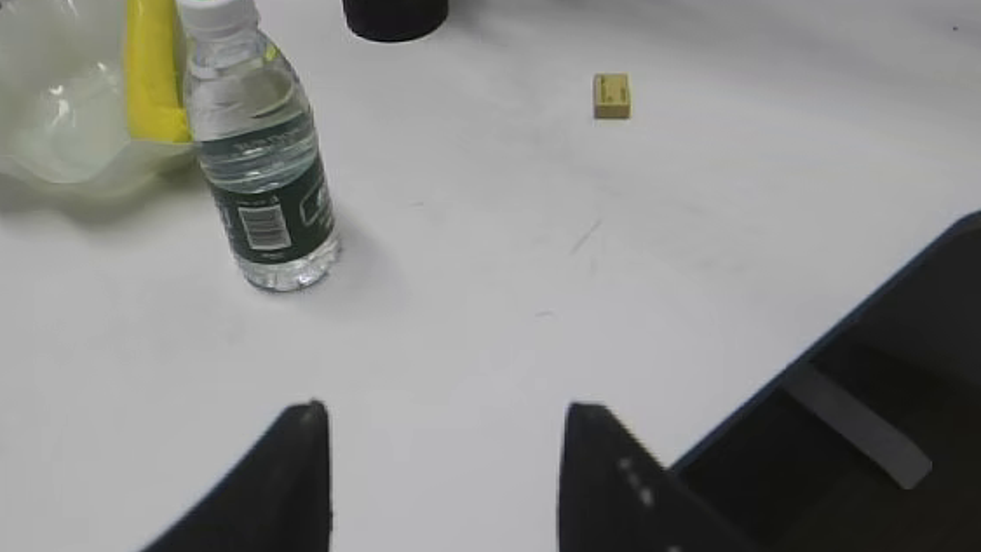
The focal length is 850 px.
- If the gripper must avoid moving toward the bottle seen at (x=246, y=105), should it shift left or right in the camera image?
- right
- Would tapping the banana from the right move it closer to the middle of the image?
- no
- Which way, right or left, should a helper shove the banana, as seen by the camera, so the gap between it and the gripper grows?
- left
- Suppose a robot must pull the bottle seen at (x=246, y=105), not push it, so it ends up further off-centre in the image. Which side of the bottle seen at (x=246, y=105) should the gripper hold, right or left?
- left
